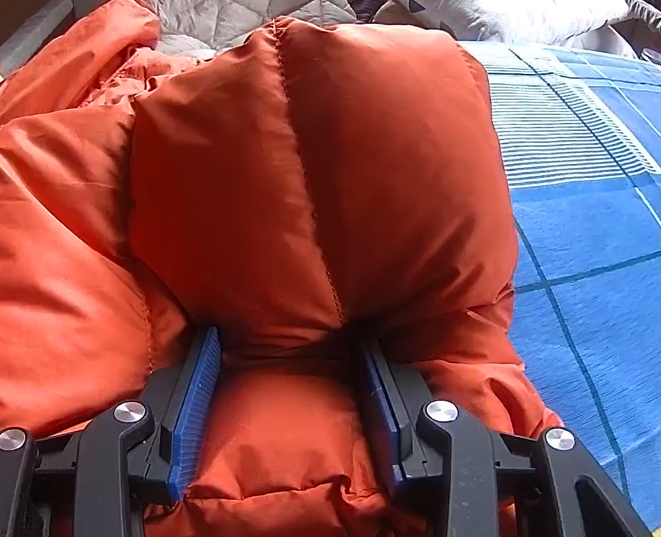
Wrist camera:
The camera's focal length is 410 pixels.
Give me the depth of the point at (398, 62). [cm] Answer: Approximately 9.7 cm.
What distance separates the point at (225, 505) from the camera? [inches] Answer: Its depth is about 3.0 in.
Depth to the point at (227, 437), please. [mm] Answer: About 90 mm.
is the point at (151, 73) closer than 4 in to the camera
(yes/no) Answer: no
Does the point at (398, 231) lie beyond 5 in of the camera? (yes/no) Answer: no
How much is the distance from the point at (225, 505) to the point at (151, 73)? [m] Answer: Approximately 0.198 m.
